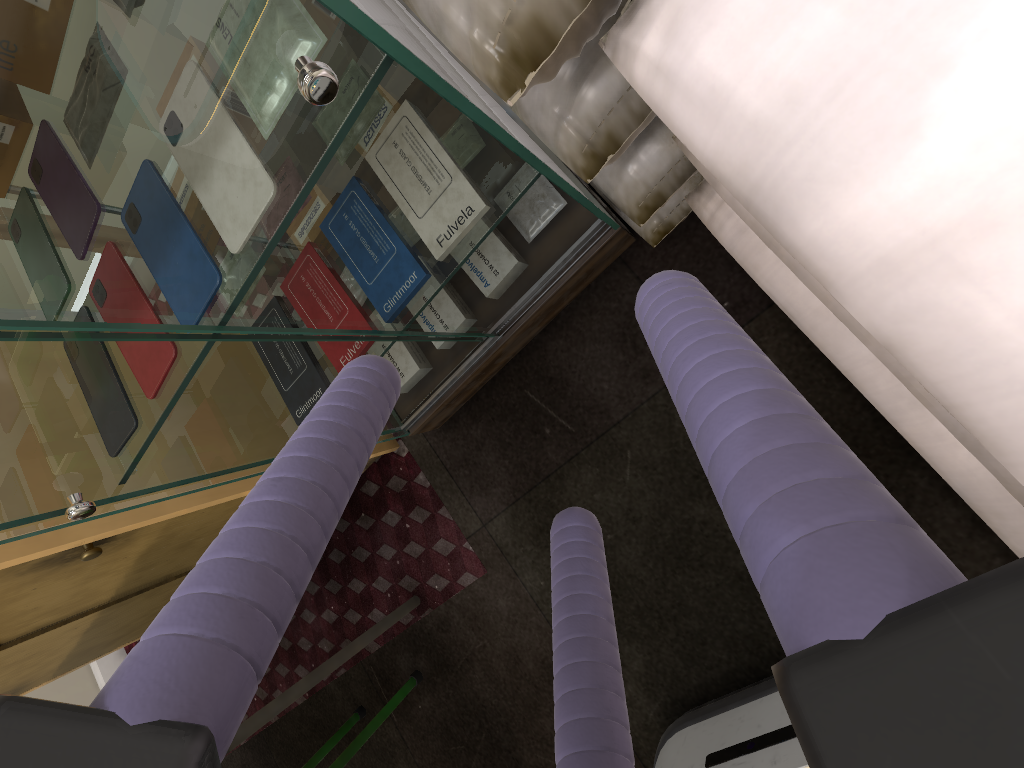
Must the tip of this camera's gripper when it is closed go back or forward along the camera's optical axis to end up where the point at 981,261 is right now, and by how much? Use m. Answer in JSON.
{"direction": "forward", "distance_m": 0.022}

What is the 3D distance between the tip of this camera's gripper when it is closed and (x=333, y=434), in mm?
62

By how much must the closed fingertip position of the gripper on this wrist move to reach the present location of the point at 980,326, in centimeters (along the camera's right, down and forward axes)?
(15.9, -2.6, 2.7)

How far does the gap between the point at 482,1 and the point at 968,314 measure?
25.4cm

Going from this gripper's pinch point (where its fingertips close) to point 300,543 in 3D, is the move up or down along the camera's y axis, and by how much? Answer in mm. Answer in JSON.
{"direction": "down", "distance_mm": 21}

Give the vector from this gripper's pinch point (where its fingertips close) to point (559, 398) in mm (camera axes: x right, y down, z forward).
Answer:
(82, 21, 741)

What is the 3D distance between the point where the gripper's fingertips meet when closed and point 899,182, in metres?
0.156

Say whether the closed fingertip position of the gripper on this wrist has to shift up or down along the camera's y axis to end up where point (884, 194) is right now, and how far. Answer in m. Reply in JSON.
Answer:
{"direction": "up", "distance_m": 0.076}

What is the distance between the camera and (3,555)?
51.1cm

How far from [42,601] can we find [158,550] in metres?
0.137

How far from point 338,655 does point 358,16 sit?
967mm

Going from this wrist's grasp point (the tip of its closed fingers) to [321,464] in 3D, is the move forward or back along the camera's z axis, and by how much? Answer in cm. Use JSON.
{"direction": "back", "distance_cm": 5.0}

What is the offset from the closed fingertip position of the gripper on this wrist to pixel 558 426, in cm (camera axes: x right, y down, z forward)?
(8.0, 7.4, 74.6)

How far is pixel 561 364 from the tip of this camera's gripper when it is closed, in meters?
0.740

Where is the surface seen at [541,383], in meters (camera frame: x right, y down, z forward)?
(0.056, -0.001, 0.896)

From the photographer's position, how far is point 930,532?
64.5cm

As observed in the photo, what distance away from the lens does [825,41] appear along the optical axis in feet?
0.566

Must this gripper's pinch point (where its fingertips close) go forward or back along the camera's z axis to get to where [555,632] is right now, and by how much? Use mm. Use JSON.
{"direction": "back", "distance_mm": 18}

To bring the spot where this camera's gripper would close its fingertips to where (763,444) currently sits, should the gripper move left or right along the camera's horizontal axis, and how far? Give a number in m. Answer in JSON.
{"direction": "right", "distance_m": 0.023}

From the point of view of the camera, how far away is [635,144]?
492mm
